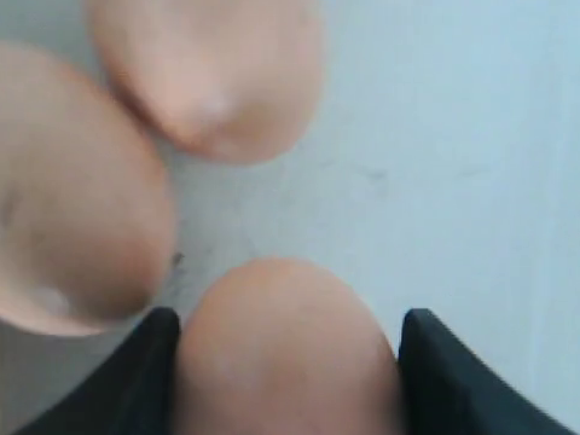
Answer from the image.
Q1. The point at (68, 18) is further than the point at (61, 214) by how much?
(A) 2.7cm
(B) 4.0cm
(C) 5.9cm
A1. (B)

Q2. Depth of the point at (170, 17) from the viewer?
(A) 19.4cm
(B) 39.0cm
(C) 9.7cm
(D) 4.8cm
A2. (C)

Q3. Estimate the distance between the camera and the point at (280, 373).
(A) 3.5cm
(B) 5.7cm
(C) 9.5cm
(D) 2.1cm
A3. (C)

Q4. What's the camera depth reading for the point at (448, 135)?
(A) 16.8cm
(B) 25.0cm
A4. (A)

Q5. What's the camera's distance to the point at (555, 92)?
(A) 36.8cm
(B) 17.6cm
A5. (B)

